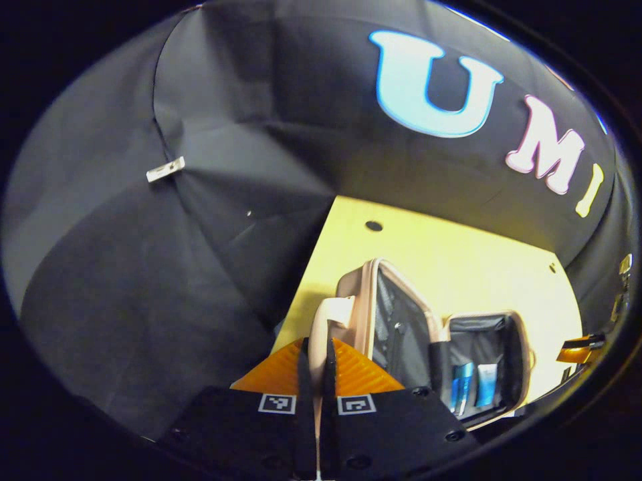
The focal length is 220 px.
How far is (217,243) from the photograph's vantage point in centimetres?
53.6

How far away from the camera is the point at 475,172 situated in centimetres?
44.9

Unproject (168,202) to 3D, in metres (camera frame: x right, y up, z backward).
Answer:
(-0.352, 0.101, -0.402)

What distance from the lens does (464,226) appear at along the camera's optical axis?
2.062 ft

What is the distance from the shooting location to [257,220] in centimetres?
61.9

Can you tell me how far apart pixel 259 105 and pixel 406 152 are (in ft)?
1.285

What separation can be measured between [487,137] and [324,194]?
519 millimetres

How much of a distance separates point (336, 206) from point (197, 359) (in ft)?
2.322

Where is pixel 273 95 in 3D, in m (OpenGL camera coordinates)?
(-0.115, 0.392, -0.396)

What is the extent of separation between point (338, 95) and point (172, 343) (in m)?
0.818

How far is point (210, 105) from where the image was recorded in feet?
1.208

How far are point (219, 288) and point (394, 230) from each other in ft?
1.742

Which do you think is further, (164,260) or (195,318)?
(195,318)

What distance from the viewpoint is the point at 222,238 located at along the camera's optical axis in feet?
1.796

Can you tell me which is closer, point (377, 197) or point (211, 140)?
point (211, 140)

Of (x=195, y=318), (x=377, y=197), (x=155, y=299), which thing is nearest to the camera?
(x=155, y=299)

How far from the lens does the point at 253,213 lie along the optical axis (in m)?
0.602

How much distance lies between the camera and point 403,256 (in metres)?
0.522

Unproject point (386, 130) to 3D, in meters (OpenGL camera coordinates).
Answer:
(0.153, 0.297, -0.436)

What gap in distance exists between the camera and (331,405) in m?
0.061

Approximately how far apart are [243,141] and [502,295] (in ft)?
2.759

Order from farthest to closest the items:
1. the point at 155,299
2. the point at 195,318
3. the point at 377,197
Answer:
the point at 377,197 > the point at 195,318 > the point at 155,299

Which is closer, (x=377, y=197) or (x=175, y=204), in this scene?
(x=175, y=204)
